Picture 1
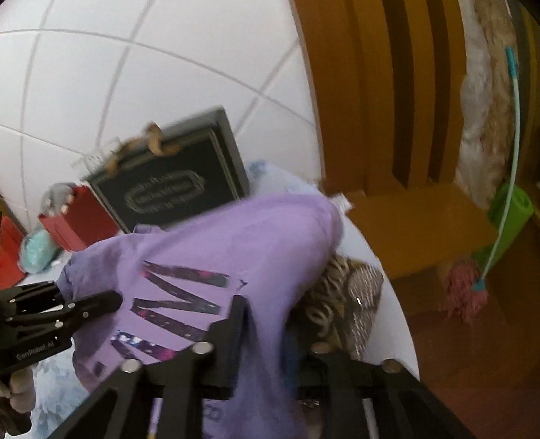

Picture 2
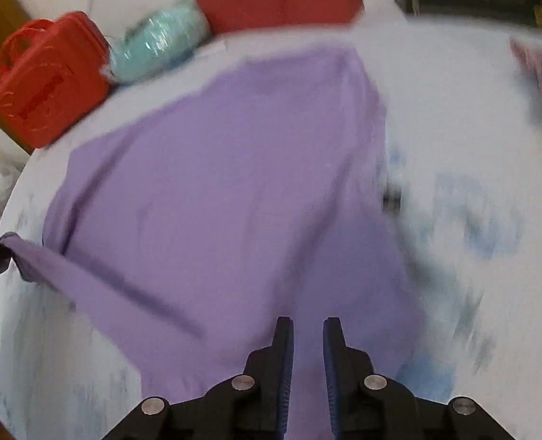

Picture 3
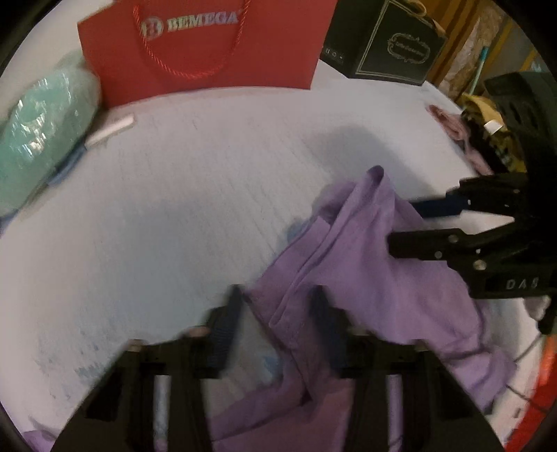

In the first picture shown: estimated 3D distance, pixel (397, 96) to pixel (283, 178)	53.9 cm
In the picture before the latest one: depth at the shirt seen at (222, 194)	28.4 cm
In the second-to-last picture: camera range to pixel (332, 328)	10.6 cm
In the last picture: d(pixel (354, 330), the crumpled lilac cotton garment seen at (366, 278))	6.0 cm
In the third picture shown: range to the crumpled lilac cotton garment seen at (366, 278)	12.8 cm
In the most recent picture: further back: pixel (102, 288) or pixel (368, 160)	pixel (368, 160)
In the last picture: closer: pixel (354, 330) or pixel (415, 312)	pixel (354, 330)
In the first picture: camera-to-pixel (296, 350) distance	7.5 cm
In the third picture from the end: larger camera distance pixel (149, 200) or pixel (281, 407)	pixel (149, 200)
